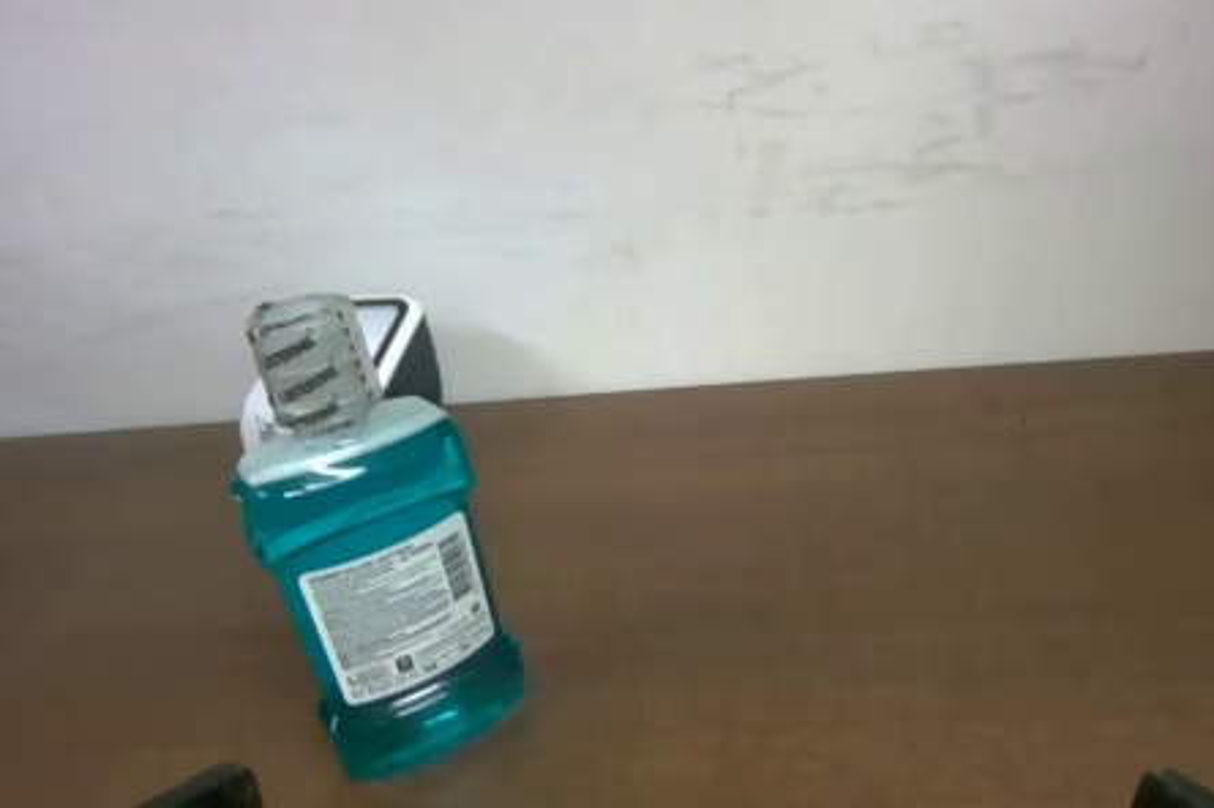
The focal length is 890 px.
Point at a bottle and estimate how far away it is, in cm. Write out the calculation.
Pixel: (356, 487)
Edge pixels: (258, 558), (466, 503)
Size in pixels = √((466 − 258)² + (558 − 503)²) = 215 px
Actual size ≈ 6.7 cm
Distance = focal length × actual size / size in pixels = 890 × 6.7 / 215 = 27.7 cm
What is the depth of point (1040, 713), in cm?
32.9
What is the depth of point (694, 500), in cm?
49.4
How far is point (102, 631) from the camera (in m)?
0.441
